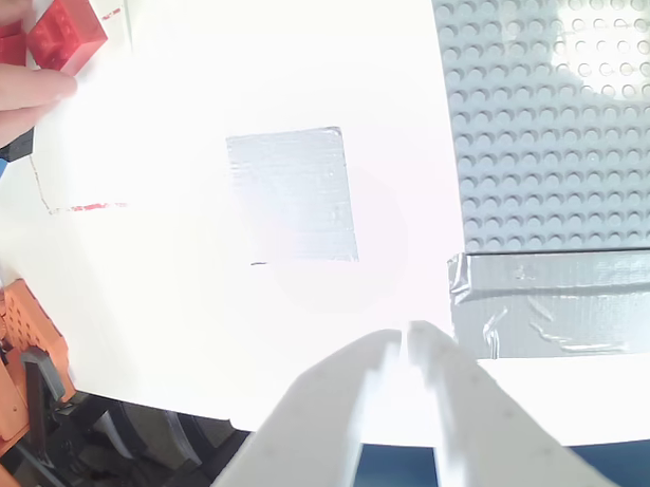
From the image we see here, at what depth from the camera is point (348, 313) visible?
0.250 m

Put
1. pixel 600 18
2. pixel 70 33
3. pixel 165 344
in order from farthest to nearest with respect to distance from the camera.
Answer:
pixel 165 344 > pixel 70 33 > pixel 600 18

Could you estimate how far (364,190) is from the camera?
22.5 cm

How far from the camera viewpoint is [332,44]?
0.681 feet

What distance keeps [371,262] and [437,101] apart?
0.072 metres

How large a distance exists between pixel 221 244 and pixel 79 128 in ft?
0.336

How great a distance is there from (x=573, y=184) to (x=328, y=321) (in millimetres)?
124

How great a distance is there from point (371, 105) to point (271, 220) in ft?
0.225

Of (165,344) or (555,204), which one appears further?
(165,344)

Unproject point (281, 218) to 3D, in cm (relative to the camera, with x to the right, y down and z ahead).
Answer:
(-1.8, -1.1, 24.4)

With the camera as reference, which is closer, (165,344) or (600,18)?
(600,18)

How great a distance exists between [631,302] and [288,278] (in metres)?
0.151

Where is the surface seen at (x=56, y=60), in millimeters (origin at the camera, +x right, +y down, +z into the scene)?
(-129, -86, 231)

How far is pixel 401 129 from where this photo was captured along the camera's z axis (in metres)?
0.210

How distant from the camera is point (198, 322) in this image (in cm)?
28.8

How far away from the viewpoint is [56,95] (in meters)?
0.234

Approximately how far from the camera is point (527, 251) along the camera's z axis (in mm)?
208

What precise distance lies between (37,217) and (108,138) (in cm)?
9.1

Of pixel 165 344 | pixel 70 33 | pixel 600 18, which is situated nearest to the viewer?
pixel 600 18

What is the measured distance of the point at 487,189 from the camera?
8.10 inches

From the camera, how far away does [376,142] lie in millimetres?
216

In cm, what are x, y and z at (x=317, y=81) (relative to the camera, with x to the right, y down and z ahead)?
(-0.3, -6.3, 21.5)
